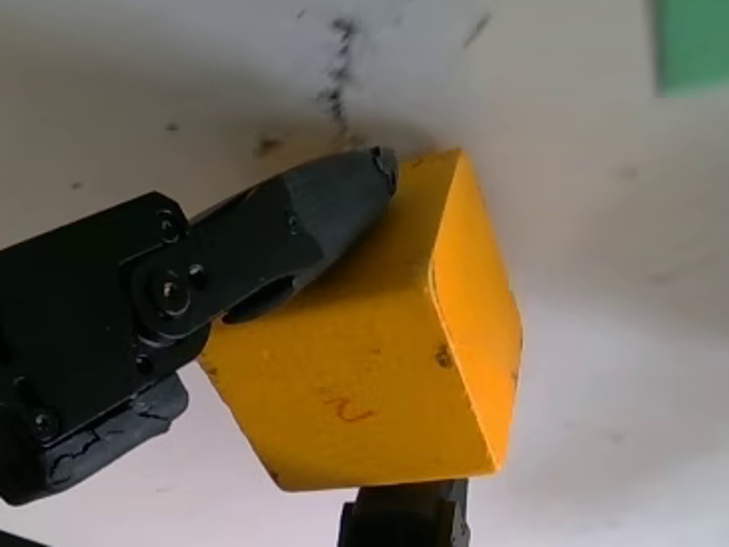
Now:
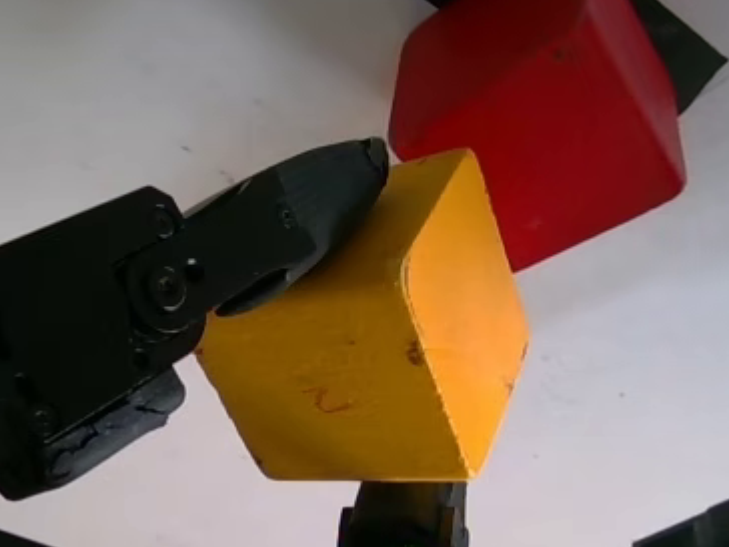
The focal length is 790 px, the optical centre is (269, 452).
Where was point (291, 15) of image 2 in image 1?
[696, 304]
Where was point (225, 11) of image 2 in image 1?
[616, 317]
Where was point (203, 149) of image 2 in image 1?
[590, 418]
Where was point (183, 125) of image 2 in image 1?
[567, 405]
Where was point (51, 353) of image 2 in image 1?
on the gripper
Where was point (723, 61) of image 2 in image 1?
out of view
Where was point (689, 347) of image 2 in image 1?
out of view
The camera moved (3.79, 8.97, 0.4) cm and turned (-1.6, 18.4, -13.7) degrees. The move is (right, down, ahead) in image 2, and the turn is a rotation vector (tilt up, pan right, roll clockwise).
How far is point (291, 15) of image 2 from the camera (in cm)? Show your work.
Same point in image 1: (696, 304)
Lens distortion: small
Without the rotation = (696, 304) rotated by (1.6, -18.4, 13.7) degrees = (433, 365)
Shift in y = 365 − 15 = 350 px
Pixels from centre = 365 − 452 = -87 px
Depth = (focal length × move down − pixels from centre × move ahead) ÷ shift = (790 × 8.97 − (-87) × 0.4) ÷ 350 = (7086.3 − (-34.8)) ÷ 350 = 7121.1 ÷ 350 = 20.3 cm
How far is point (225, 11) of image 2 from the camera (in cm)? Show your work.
Same point in image 1: (616, 317)
Lens distortion: small
Without the rotation = (616, 317) rotated by (1.6, -18.4, 13.7) degrees = (367, 357)
Shift in y = 357 − 11 = 346 px
Pixels from centre = 357 − 452 = -95 px
Depth = (focal length × move down − pixels from centre × move ahead) ÷ shift = (790 × 8.97 − (-95) × 0.4) ÷ 346 = (7086.3 − (-38)) ÷ 346 = 7124.3 ÷ 346 = 20.6 cm
